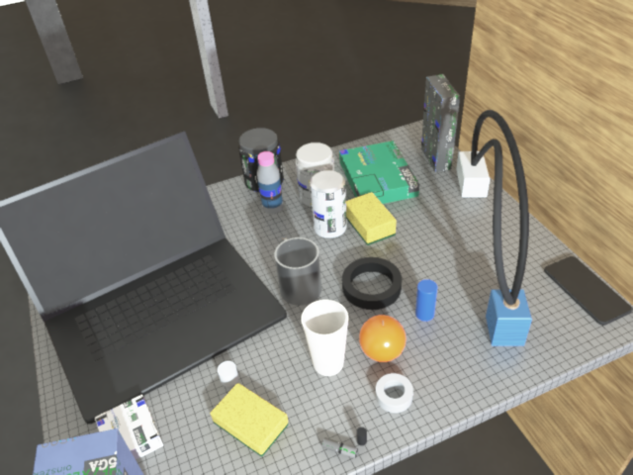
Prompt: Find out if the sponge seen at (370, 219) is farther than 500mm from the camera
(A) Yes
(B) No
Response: (A)

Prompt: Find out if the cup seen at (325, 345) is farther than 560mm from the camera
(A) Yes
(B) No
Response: (A)

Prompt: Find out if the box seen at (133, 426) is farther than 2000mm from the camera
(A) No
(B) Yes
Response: (A)

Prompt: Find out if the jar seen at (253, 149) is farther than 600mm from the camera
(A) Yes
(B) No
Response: (A)

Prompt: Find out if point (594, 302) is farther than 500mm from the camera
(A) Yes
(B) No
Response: (A)

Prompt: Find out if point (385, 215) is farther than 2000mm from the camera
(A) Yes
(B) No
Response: (B)

